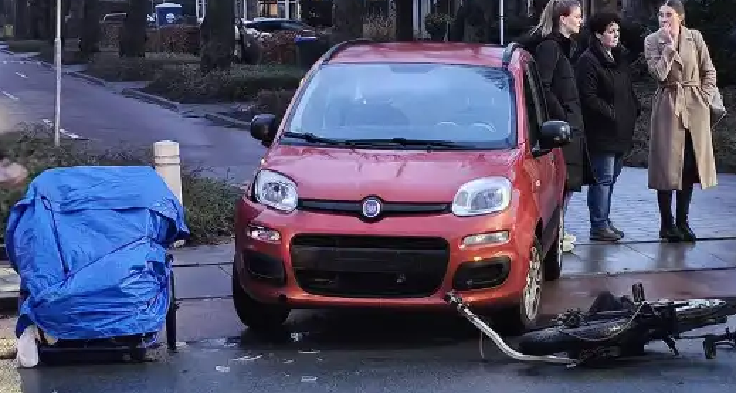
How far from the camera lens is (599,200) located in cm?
1380

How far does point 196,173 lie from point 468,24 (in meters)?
17.1

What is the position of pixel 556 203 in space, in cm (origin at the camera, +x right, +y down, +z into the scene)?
(124, 5, 1131)

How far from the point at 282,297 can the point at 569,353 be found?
1653mm

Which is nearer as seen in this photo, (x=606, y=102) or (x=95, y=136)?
(x=606, y=102)

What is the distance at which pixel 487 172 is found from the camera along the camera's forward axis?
388 inches

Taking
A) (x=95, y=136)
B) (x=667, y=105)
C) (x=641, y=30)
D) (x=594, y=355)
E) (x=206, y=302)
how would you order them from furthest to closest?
(x=641, y=30), (x=95, y=136), (x=667, y=105), (x=206, y=302), (x=594, y=355)

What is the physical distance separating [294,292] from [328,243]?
14.0 inches

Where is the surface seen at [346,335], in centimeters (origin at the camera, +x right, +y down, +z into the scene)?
(-12, 82, 1014)

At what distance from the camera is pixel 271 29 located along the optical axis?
7012 centimetres

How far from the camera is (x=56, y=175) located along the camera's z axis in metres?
9.61

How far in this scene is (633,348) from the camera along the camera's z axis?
9.13 m

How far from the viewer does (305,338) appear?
10.1 metres

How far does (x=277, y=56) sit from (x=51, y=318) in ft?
134

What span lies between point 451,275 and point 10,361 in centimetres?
244

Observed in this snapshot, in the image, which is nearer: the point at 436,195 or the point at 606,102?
the point at 436,195

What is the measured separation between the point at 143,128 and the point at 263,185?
61.0 ft

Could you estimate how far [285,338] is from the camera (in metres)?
10.1

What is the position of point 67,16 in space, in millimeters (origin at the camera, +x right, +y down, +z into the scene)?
(-11806, -7060, 68901)

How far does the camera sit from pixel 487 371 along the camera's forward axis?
355 inches

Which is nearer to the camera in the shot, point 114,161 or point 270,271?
point 270,271

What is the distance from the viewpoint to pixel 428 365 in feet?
30.1

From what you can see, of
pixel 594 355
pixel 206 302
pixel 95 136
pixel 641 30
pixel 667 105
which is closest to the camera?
pixel 594 355
